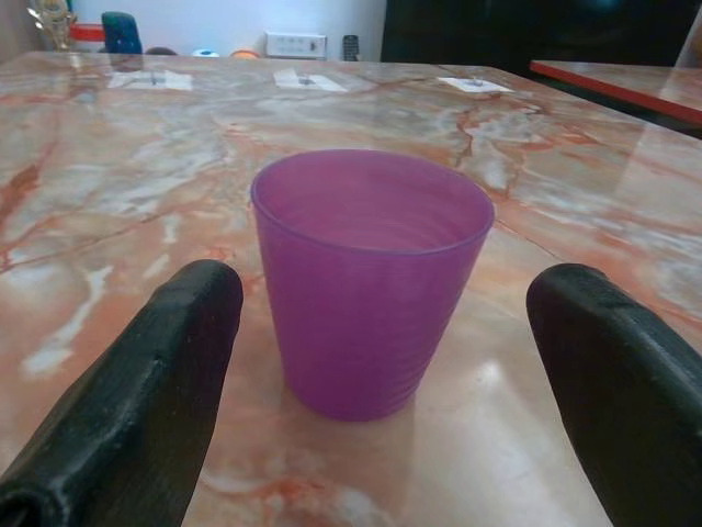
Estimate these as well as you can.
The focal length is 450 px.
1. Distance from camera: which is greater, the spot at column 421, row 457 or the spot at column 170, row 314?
spot at column 421, row 457
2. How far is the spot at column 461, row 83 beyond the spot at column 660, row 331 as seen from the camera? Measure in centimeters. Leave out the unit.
68.1
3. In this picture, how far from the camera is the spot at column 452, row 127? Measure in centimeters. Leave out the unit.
51.5
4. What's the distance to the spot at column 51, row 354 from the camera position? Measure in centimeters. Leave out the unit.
18.0
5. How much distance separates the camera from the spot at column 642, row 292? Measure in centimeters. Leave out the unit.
24.9
